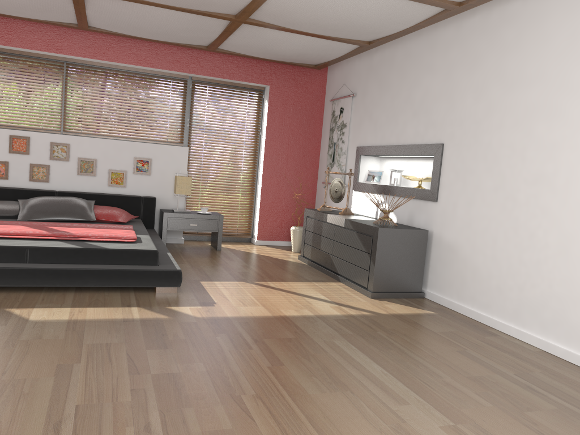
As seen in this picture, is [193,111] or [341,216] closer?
[341,216]

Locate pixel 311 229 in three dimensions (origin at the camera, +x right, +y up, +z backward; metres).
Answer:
(0.24, -0.13, -5.60)

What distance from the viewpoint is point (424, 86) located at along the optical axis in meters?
4.69

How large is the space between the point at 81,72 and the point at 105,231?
8.51 ft

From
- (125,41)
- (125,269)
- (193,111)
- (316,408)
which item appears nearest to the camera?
(316,408)

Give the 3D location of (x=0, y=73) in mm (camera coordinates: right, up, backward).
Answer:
(-3257, 1614, -5646)

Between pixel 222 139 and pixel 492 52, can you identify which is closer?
pixel 492 52

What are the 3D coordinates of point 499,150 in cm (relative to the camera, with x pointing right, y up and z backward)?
(157, 50, -375)

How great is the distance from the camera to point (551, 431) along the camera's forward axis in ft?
7.09

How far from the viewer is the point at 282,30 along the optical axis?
4861 mm

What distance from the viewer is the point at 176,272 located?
3852mm

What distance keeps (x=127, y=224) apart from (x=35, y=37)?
237cm

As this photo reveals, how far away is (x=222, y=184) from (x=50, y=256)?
3194 millimetres

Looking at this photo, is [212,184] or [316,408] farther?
[212,184]

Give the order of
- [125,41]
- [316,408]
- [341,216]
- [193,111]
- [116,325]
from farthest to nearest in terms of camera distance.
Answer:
[193,111] → [125,41] → [341,216] → [116,325] → [316,408]

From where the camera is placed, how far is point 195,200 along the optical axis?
6571 mm

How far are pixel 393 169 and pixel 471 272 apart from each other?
1.63 meters

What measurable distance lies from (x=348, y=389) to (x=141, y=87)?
5.02 meters

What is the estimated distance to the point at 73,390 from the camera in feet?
7.04

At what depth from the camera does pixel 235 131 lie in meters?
6.65

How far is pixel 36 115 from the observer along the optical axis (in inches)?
229

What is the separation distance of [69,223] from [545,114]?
405cm

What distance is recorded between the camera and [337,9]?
158 inches
